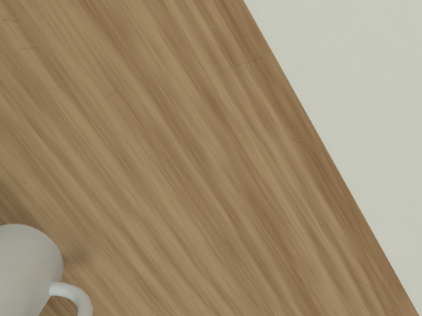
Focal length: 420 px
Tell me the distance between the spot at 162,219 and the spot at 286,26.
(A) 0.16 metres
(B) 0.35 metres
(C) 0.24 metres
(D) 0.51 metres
(A) 0.16 metres
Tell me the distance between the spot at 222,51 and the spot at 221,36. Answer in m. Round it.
0.01 metres
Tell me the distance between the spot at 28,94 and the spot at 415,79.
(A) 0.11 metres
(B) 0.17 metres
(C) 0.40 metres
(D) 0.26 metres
(D) 0.26 metres
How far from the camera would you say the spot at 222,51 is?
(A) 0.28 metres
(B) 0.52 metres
(A) 0.28 metres
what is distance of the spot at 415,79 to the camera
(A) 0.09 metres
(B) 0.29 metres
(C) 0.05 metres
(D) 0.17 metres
(B) 0.29 metres
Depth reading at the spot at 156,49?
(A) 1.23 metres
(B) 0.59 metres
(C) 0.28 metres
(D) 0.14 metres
(C) 0.28 metres
